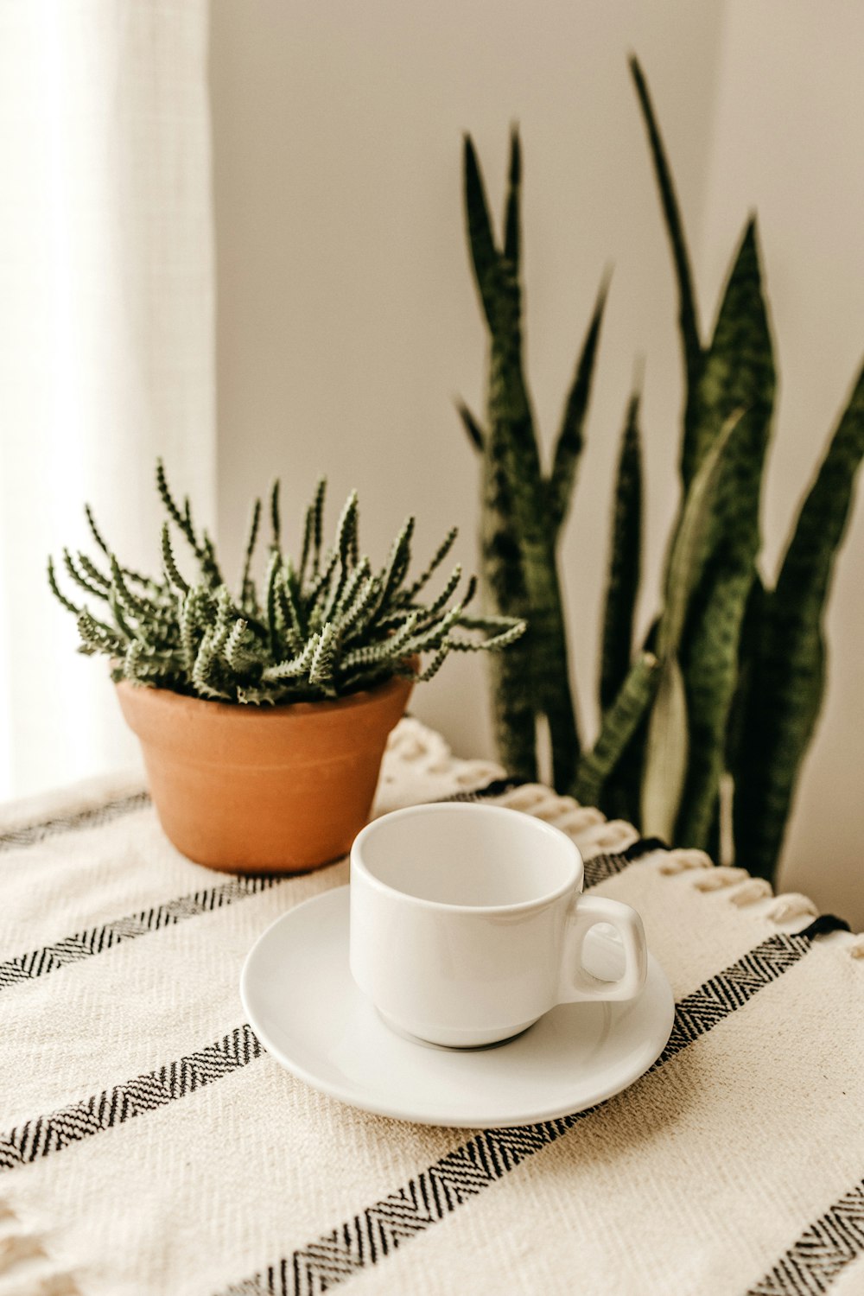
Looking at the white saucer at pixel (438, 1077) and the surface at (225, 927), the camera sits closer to the white saucer at pixel (438, 1077).
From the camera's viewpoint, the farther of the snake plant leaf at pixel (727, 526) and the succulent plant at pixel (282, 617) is the snake plant leaf.
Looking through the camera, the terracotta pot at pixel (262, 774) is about 26.1 in away.
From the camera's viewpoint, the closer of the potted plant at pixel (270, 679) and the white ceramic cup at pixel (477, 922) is the white ceramic cup.
